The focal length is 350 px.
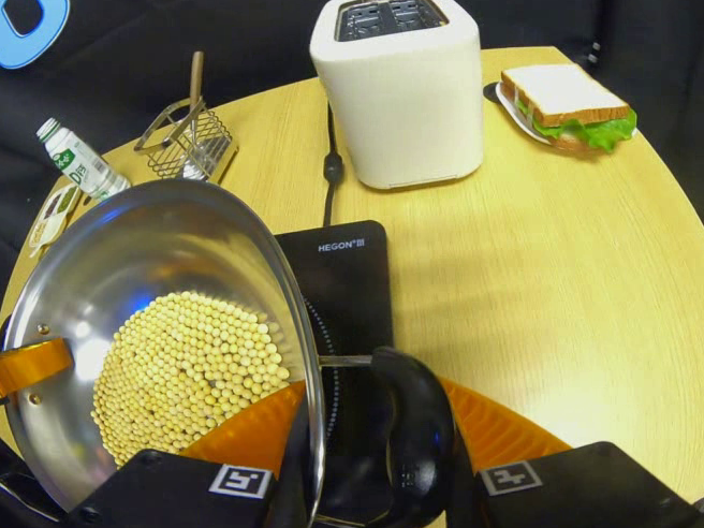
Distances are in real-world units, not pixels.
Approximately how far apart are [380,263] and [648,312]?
212 millimetres

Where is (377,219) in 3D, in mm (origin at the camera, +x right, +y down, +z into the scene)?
(23, -45, 305)

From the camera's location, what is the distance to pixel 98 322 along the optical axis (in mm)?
216

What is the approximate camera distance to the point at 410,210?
298 millimetres

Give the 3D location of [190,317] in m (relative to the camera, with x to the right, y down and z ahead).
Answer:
(-0.110, 0.043, 0.213)

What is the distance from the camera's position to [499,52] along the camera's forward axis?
381 mm

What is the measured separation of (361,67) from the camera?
187mm

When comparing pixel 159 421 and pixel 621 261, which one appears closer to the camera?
pixel 159 421

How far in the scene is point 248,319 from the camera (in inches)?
7.86

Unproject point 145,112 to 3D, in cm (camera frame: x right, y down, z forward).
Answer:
(-49.0, -38.2, 61.7)

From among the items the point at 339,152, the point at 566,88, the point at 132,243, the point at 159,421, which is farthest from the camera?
the point at 339,152

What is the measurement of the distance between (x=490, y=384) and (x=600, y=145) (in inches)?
9.54

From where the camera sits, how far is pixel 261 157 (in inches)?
16.11

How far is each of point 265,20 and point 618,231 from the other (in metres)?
0.664

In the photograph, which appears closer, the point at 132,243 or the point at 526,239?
the point at 132,243

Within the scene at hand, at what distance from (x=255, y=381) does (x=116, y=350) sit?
0.138 meters

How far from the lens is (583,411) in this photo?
0.172 meters

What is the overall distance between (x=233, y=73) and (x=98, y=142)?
0.442 m

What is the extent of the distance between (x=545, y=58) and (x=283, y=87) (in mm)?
421

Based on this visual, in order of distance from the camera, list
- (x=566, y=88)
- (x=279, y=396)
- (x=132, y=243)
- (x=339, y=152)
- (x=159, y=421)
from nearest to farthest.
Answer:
(x=279, y=396)
(x=159, y=421)
(x=132, y=243)
(x=566, y=88)
(x=339, y=152)

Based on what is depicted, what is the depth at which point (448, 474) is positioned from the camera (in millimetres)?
74

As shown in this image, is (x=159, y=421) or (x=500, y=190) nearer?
(x=159, y=421)

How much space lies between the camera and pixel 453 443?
86mm
